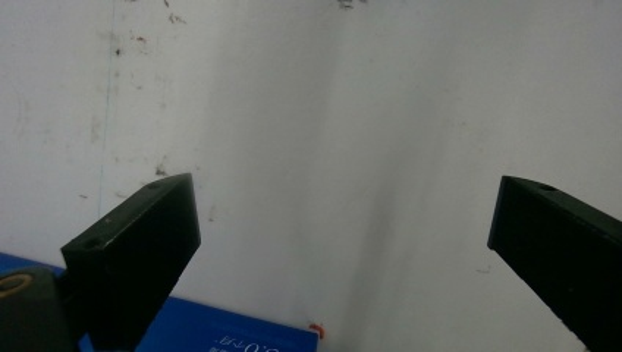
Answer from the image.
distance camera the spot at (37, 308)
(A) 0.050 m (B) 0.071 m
(A) 0.050 m
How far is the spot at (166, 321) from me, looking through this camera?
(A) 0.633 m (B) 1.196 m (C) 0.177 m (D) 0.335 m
(C) 0.177 m
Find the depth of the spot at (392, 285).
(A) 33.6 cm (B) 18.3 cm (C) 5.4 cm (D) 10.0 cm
(B) 18.3 cm
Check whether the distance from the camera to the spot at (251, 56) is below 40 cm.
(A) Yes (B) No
(A) Yes
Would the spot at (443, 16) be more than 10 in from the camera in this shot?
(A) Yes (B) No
(B) No
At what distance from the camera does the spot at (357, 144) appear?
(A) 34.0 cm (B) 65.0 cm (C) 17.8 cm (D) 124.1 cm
(C) 17.8 cm
